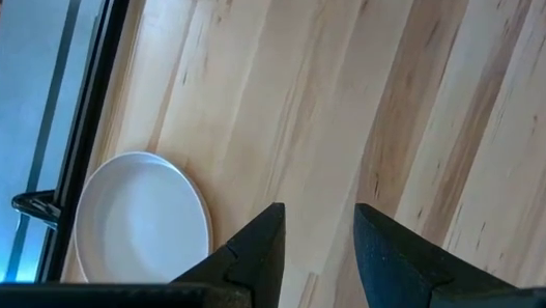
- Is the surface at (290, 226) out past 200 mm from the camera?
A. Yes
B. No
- A.
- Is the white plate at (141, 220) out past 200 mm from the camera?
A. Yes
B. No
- A.
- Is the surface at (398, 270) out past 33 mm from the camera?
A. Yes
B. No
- A.
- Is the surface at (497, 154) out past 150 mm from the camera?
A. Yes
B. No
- A.
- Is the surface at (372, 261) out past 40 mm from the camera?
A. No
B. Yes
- B.
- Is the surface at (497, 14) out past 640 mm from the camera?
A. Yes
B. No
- B.
